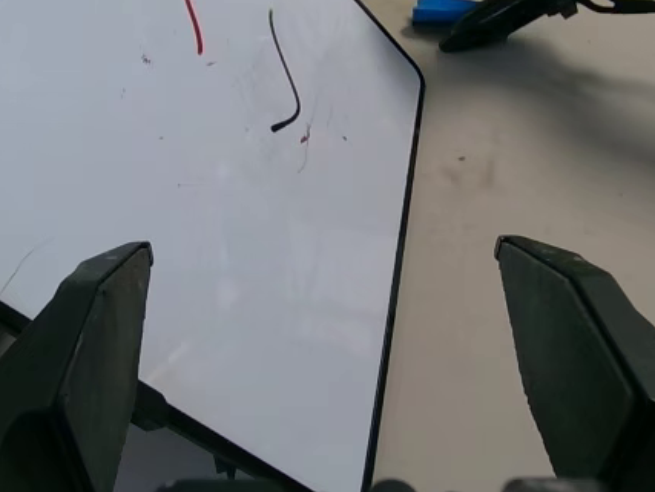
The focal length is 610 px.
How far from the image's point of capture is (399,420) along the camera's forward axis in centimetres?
24.6

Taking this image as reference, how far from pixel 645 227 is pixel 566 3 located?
0.145m

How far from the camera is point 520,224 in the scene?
323 millimetres

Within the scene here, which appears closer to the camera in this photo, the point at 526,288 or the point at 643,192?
the point at 526,288

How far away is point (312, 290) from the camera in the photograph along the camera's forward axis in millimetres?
243

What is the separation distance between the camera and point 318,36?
1.034 feet

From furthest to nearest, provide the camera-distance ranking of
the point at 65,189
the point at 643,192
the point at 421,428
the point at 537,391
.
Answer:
the point at 643,192 → the point at 421,428 → the point at 65,189 → the point at 537,391

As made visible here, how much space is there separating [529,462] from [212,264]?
0.467 ft

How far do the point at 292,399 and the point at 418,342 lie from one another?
7.8 cm

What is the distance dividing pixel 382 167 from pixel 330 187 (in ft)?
0.167

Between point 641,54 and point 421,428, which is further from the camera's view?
point 641,54

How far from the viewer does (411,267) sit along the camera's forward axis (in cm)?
29.9

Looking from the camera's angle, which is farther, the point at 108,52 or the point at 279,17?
the point at 279,17

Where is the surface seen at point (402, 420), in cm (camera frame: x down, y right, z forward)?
(7.0, 3.0, 24.6)

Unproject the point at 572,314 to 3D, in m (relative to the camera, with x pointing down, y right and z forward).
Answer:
(0.010, 0.036, 0.093)

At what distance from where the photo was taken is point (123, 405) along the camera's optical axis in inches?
3.88

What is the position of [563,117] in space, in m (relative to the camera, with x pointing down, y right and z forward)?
(-0.080, 0.146, 0.388)

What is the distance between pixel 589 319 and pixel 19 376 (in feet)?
0.257

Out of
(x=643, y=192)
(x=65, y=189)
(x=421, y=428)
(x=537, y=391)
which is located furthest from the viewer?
(x=643, y=192)

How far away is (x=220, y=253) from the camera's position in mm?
213

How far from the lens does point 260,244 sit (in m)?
0.230

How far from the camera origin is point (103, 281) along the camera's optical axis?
96 mm
